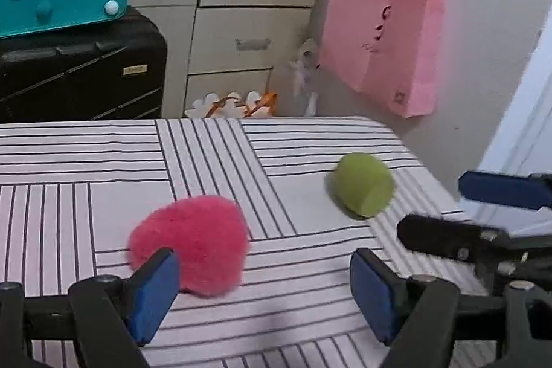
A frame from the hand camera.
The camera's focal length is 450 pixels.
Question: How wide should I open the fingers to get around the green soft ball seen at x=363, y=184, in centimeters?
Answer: 4.7 cm.

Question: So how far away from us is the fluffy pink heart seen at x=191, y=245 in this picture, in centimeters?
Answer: 21.6 cm.

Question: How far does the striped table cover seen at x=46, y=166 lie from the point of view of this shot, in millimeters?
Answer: 283 mm.

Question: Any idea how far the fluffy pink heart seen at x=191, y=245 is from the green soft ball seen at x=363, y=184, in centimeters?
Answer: 13.2 cm.

